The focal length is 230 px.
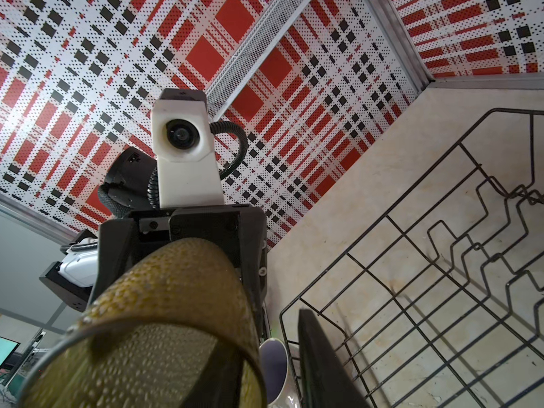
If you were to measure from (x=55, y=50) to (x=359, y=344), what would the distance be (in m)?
0.861

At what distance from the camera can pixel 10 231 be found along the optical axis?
2.158 ft

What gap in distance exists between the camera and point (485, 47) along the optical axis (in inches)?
19.42

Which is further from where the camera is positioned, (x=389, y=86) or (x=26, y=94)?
(x=389, y=86)

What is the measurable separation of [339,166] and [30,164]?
882mm

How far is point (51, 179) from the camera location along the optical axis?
0.623 m

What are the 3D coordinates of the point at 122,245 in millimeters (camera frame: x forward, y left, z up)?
(138, 90, -24)

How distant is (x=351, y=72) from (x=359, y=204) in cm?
36.5

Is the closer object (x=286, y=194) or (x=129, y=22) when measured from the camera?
(x=129, y=22)

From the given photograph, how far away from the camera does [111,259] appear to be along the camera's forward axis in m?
0.131

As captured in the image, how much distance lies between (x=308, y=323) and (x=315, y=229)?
23.16 inches

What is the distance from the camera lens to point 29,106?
0.549 metres

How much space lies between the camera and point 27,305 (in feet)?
2.589

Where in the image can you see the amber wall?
(167, 318)

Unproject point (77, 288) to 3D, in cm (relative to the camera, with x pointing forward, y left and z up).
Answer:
(36.3, 30.9, -12.6)

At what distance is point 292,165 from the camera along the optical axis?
0.736 metres

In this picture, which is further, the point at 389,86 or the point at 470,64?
the point at 389,86

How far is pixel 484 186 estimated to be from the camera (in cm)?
38.8
